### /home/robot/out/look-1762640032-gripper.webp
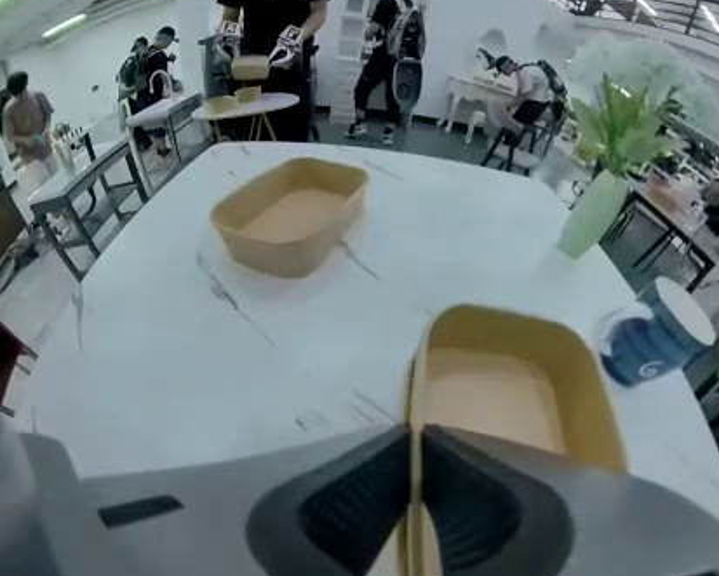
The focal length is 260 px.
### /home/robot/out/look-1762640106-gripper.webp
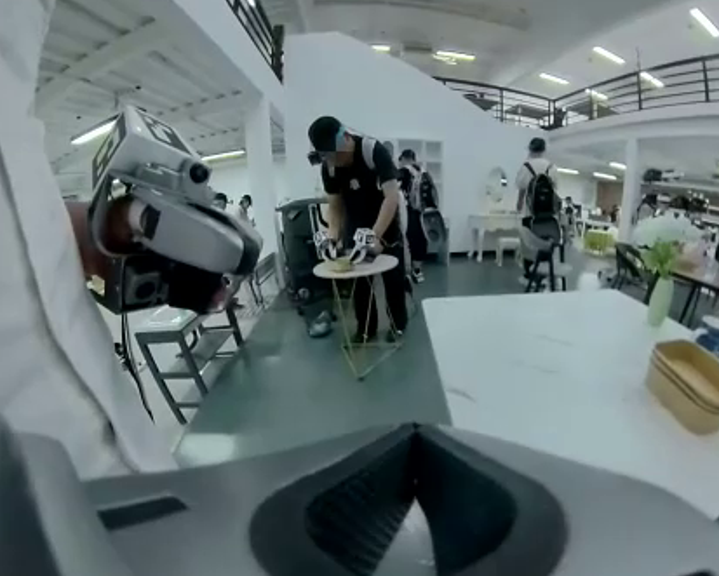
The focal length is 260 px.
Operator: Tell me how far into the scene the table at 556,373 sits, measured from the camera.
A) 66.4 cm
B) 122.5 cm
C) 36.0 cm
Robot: C) 36.0 cm
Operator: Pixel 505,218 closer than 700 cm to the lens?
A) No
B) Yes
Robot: B) Yes
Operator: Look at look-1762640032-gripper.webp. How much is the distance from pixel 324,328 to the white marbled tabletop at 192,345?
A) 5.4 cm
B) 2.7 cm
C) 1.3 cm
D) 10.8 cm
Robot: D) 10.8 cm
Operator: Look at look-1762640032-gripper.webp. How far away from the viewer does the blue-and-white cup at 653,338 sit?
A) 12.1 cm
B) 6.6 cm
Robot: A) 12.1 cm
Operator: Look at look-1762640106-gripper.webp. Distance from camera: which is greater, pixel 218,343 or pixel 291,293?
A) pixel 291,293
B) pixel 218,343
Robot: A) pixel 291,293
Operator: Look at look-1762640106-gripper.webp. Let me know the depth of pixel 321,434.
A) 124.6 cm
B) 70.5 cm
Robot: A) 124.6 cm
